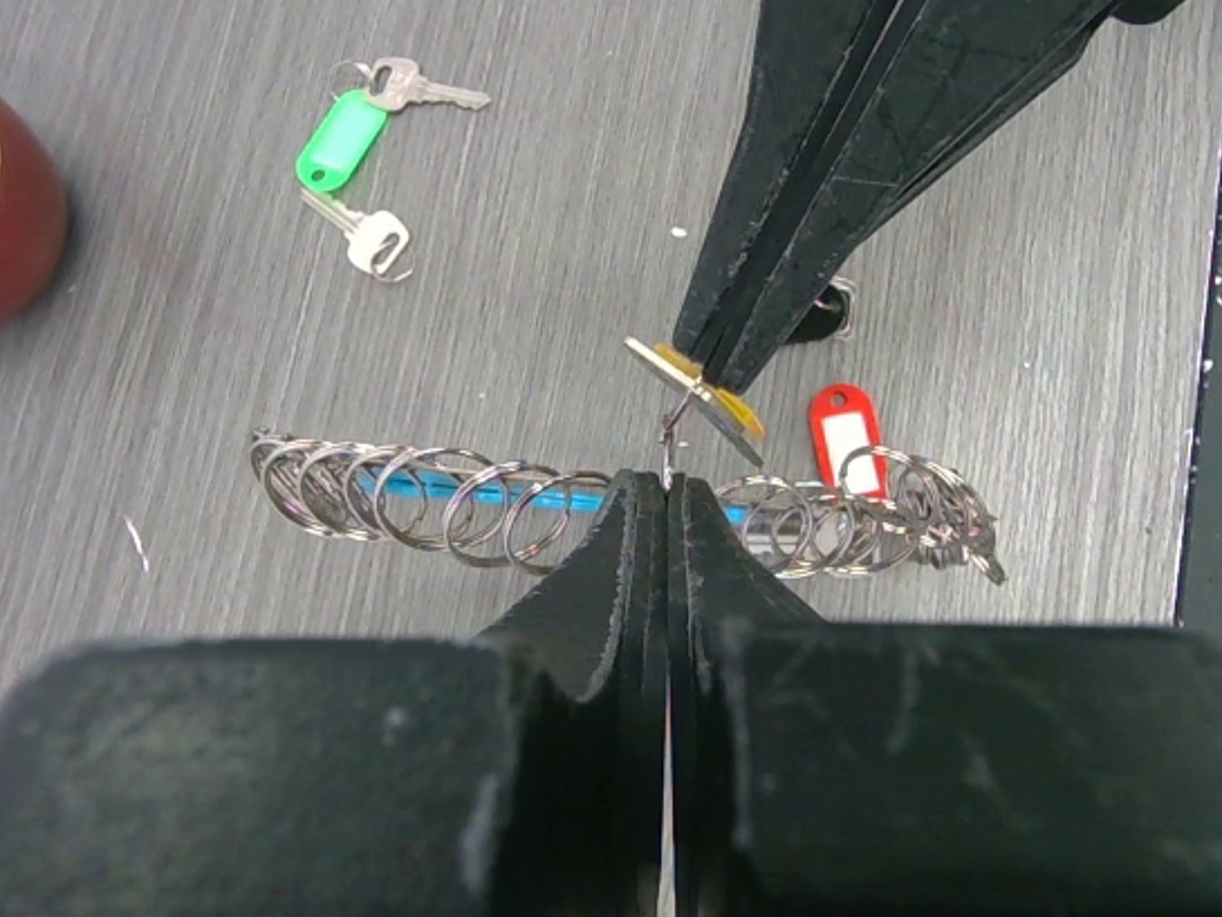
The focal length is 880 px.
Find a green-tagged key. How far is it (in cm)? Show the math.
Position in the image: (330, 160)
Edge pixels: (310, 188), (368, 101)
Apparent size = sqrt((368 - 310)^2 + (188 - 101)^2) = 105 px
Real size: about 4.3 cm
Depth = focal length * real size / apparent size = 880 * 4.3 / 105 = 36.0 cm
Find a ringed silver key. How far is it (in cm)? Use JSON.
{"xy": [400, 86], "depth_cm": 35.8}
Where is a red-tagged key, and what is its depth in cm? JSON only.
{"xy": [844, 413], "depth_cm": 31.2}
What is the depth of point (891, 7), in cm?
9.4
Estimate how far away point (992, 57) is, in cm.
9.0
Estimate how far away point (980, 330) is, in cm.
31.4
